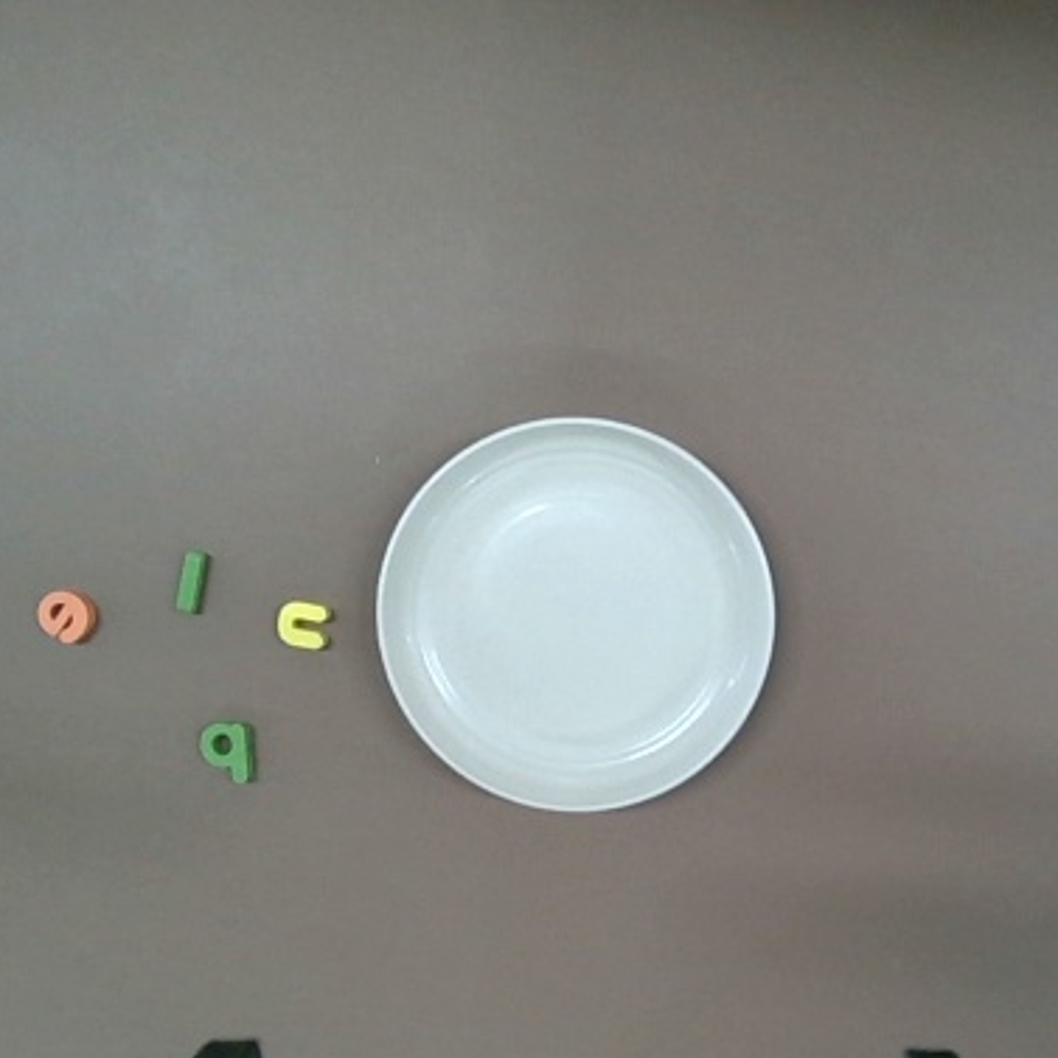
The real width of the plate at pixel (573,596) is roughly 19.8 centimeters.
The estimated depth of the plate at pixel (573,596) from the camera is 56.0 centimeters.
